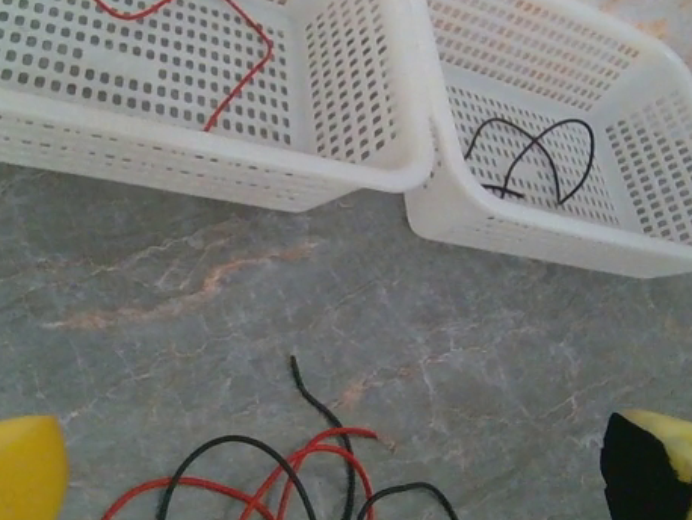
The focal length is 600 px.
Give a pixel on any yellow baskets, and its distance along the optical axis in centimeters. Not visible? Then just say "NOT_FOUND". NOT_FOUND
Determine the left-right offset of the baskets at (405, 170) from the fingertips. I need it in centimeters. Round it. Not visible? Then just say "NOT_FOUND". right by 4cm
